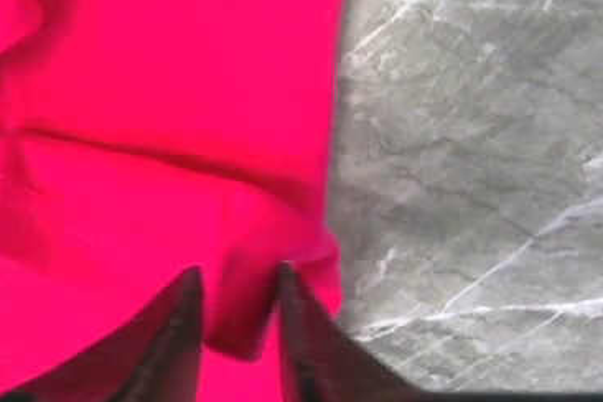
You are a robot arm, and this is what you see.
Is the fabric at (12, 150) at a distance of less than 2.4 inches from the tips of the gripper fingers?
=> no
